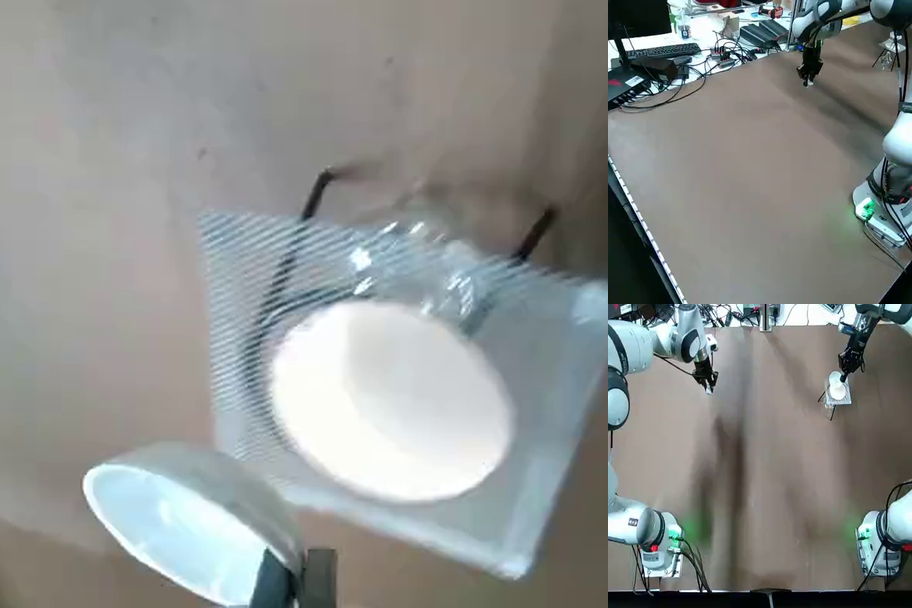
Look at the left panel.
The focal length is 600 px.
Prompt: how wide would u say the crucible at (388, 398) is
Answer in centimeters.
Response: 8.2 centimeters

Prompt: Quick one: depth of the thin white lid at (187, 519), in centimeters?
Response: 16.7 centimeters

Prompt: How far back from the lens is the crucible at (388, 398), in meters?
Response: 0.200 meters

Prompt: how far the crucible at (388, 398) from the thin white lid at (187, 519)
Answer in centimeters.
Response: 7.5 centimeters

